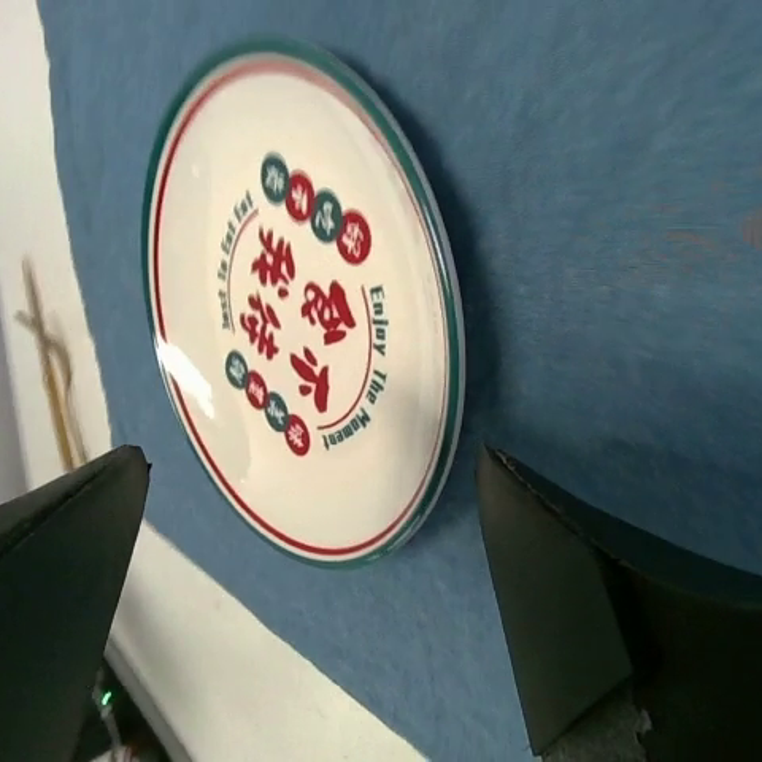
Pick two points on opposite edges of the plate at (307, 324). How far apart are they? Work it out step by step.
Real size ≈ 19.1 cm
Edges: (269, 42), (338, 564)
Apparent size = √((338 - 269)² + (564 - 42)²) = 527 px
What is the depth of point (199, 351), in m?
0.315
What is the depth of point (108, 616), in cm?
12.5
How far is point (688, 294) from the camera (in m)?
0.143
